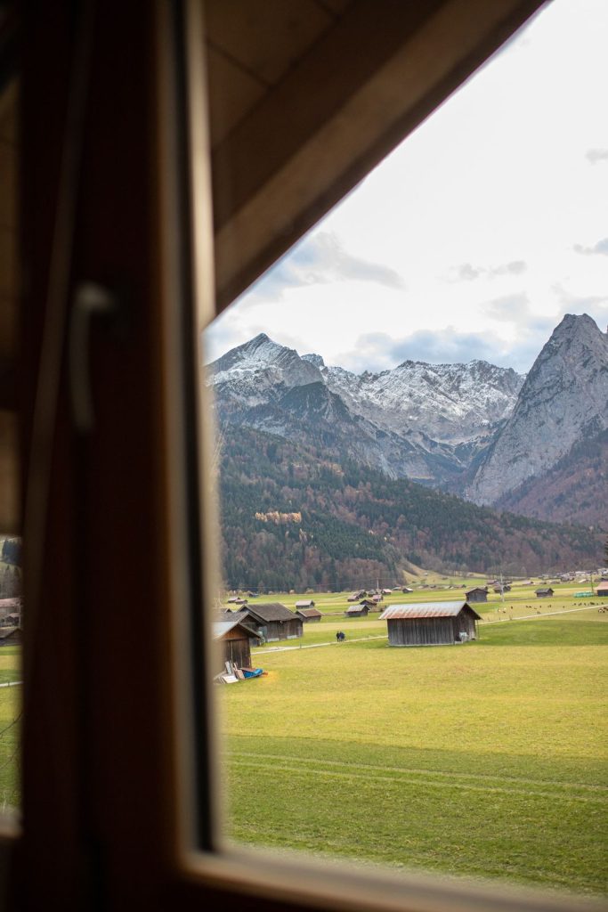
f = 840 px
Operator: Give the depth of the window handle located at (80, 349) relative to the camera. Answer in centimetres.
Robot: ~70.6 centimetres
